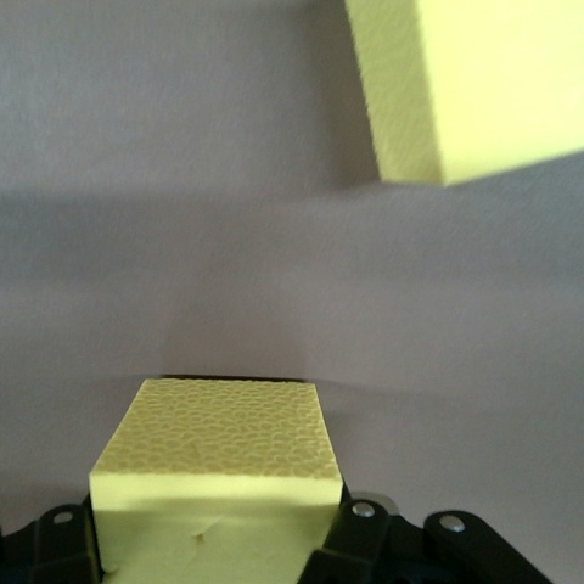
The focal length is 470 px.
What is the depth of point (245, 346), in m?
0.17
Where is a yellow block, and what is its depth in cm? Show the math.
Location: (217, 481)
Edge pixels: (90, 481), (342, 481)
Apparent size = 342 − 90 = 252 px
Real size ≈ 5.8 cm
Distance from the camera = focal length × real size / apparent size = 470 × 5.8 / 252 = 10.8 cm
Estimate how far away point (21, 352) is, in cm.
17.4
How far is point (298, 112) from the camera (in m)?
0.15
